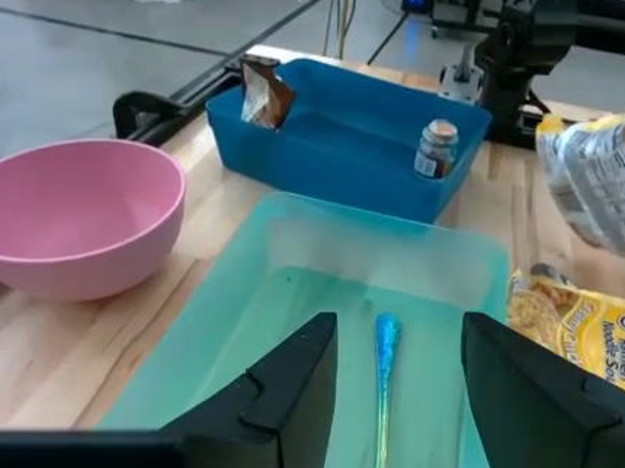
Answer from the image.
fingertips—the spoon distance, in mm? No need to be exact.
It's 225 millimetres.
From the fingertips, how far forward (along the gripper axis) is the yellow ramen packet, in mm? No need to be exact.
235 millimetres ahead.
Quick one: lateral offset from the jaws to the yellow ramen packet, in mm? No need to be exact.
Around 169 millimetres to the right.
